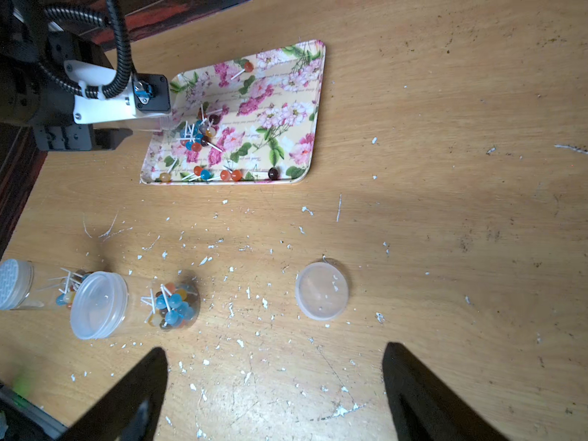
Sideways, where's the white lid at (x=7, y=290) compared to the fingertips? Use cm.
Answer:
30 centimetres left
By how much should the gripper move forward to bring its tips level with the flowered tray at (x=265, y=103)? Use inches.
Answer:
13 inches
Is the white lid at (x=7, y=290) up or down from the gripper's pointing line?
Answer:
down
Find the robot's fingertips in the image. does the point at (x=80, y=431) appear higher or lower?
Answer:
lower
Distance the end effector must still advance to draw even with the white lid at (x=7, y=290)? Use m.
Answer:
0.15 metres
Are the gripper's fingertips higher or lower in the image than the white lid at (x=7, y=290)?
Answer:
lower
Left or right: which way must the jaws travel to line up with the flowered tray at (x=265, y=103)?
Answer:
left
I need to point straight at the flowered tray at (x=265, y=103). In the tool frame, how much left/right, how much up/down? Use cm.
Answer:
1 centimetre left, 7 centimetres up
